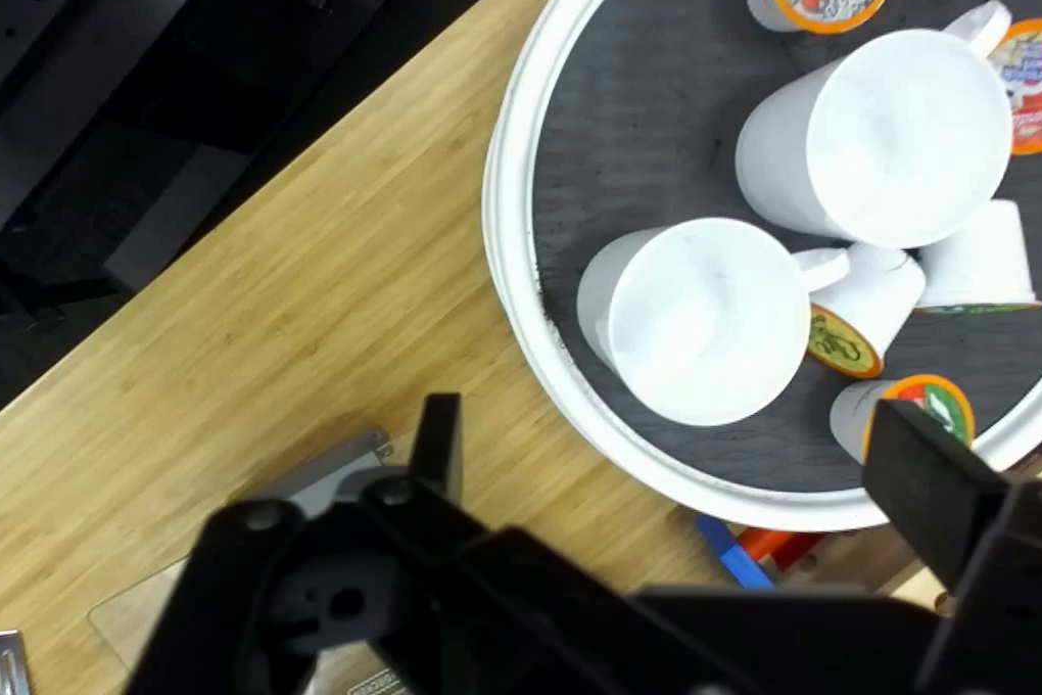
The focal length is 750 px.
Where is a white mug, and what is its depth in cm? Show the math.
Position in the image: (691, 297)
Opposite edges: (672, 420), (729, 220)
Apparent size = sqrt((729 - 672)^2 + (420 - 220)^2) = 208 px
Actual size ≈ 7.3 cm
Depth = focal length * actual size / apparent size = 750 * 7.3 / 208 = 26.3 cm
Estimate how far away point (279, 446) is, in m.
0.516
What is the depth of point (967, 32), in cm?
27.1
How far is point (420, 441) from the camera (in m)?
0.134
